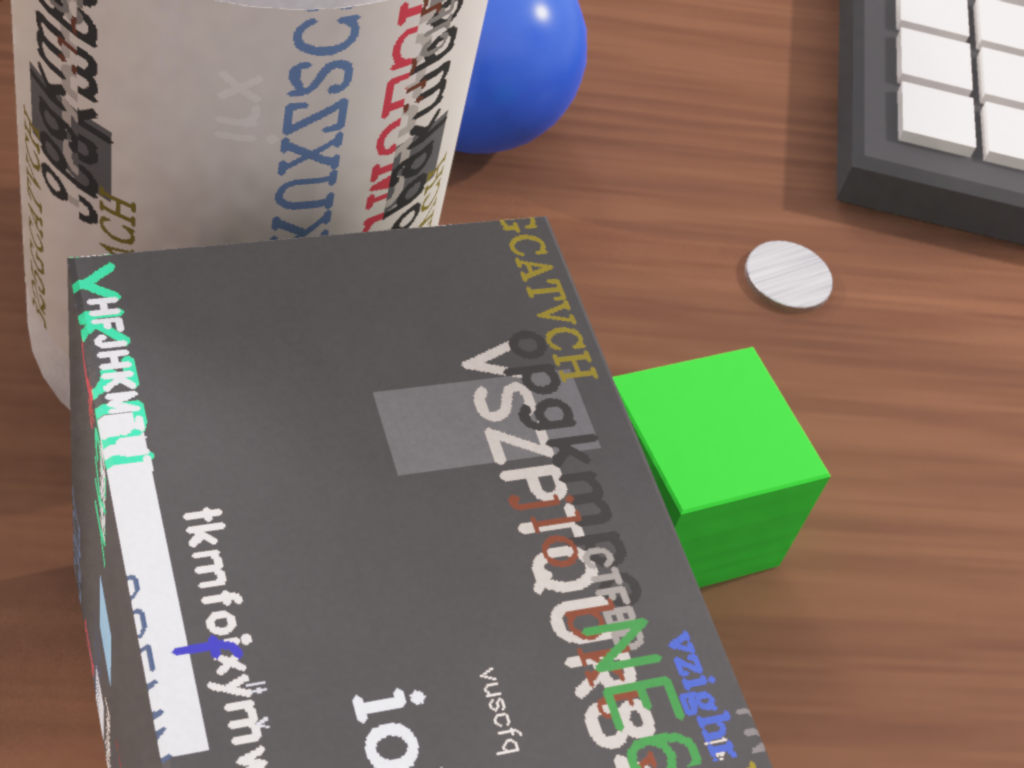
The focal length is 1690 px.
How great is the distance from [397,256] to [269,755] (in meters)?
0.075

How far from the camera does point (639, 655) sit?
19.7cm

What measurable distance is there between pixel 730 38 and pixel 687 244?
7.0 centimetres

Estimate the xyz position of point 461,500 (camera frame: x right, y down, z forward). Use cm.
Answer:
(-0.6, 1.4, 20.6)

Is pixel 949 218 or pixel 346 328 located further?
pixel 949 218

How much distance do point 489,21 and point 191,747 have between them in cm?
18.0

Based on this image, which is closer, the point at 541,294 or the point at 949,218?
the point at 541,294

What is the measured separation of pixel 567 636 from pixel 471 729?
17 millimetres

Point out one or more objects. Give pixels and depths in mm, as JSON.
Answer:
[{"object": "coin", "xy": [788, 276], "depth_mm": 346}]

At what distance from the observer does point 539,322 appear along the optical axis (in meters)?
0.226

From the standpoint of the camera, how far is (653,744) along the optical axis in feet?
0.623

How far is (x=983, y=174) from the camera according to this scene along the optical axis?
35.9cm

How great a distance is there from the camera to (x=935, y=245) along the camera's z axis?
36.3 centimetres

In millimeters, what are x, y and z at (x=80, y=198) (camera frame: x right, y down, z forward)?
(-64, -27, 251)

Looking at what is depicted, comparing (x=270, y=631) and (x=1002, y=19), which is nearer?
(x=270, y=631)

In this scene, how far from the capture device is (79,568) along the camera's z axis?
0.263m

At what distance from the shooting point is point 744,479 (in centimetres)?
27.6

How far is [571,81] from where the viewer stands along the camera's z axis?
0.335 meters
